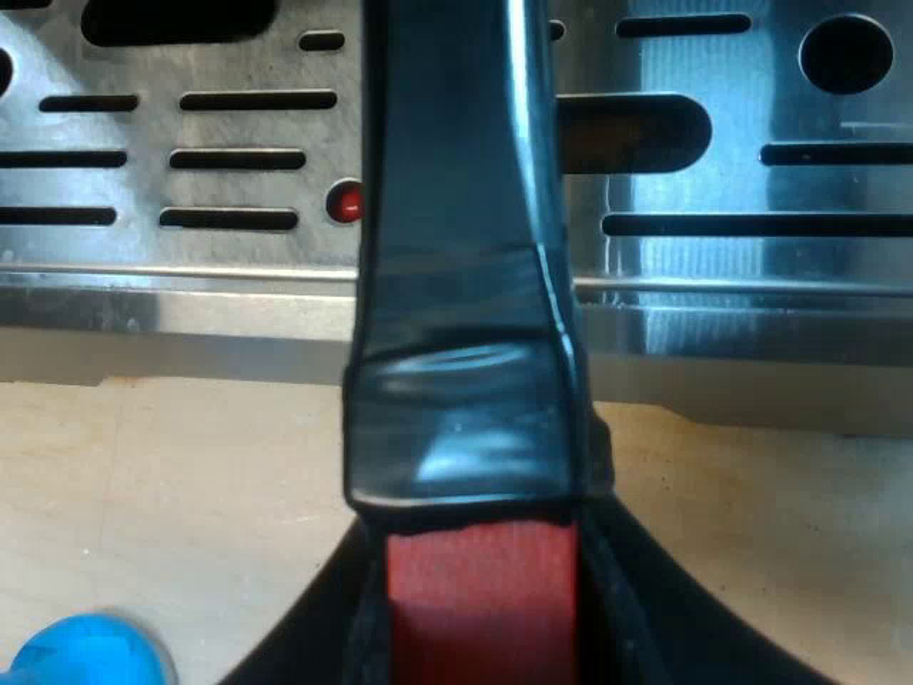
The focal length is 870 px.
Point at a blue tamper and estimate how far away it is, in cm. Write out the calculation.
Location: (86, 648)
Edge pixels: (20, 647), (167, 647)
Span in pixels = 167 - 20 = 147 px
True span: about 4.0 cm
Depth = focal length * true span / span in pixels = 870 * 4.0 / 147 = 23.7 cm
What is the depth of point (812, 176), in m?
0.18
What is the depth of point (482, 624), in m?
0.09
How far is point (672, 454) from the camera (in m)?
0.23
